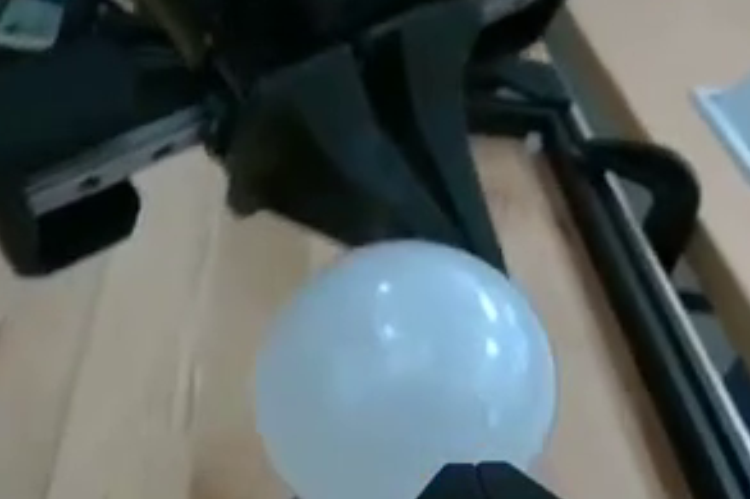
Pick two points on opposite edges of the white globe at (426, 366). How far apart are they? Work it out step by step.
Actual size ≈ 5.3 cm
Edge pixels: (272, 461), (528, 305)
Apparent size = √((528 − 272)² + (461 − 305)²) = 300 px
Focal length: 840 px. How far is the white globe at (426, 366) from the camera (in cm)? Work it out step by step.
Distance from the camera = focal length × actual size / apparent size = 840 × 5.3 / 300 = 14.8 cm
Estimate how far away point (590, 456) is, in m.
0.339
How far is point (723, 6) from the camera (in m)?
0.801
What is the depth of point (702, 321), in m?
0.430
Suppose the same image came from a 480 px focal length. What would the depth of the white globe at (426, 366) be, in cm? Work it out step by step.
Distance from the camera = focal length × actual size / apparent size = 480 × 5.3 / 300 = 8.5 cm
